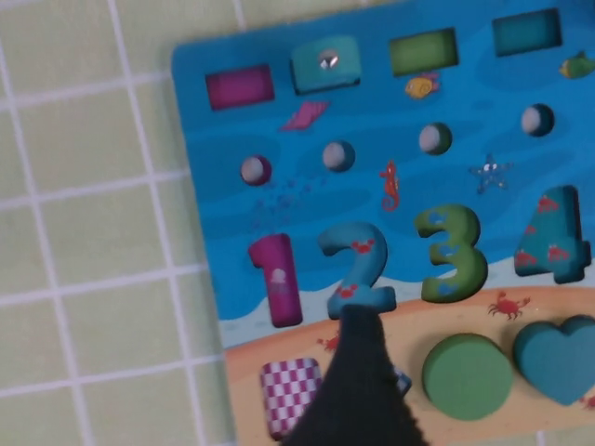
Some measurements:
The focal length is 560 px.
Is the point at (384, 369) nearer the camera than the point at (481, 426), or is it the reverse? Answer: The point at (384, 369)
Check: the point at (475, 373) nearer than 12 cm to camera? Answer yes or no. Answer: No
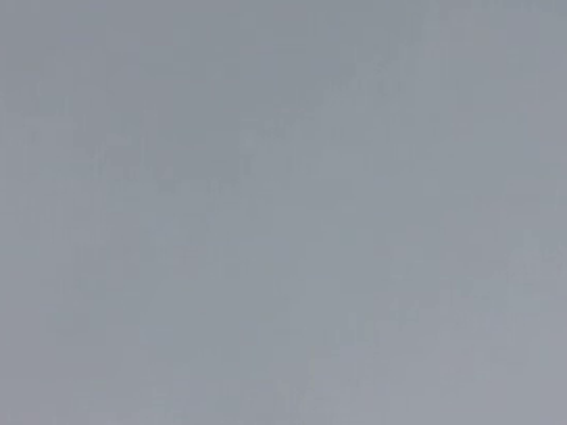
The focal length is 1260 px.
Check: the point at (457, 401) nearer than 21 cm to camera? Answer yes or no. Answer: No
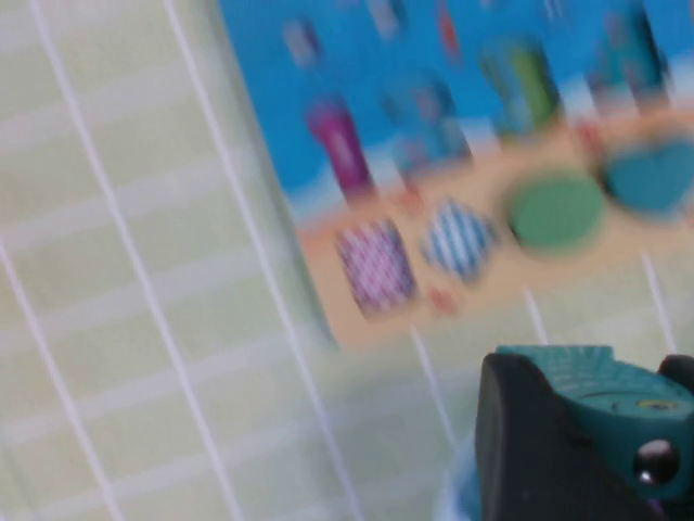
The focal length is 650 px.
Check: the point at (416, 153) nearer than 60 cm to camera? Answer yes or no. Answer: Yes
